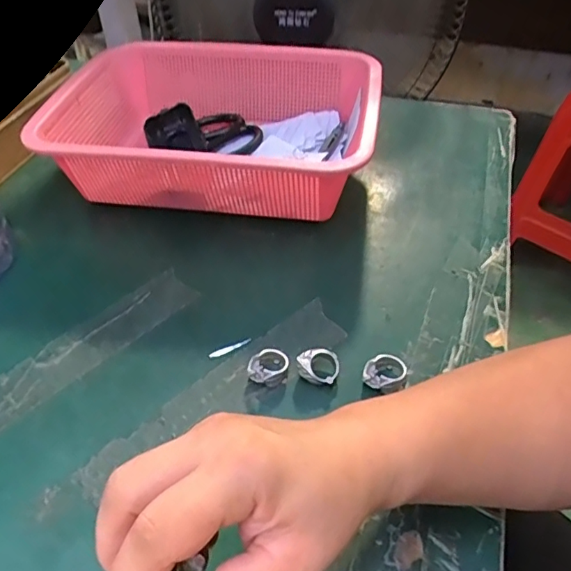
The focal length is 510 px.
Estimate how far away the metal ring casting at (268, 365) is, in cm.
35.4
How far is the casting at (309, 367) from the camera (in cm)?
35.0
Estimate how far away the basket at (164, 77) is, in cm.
51.5
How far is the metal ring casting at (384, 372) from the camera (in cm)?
34.8
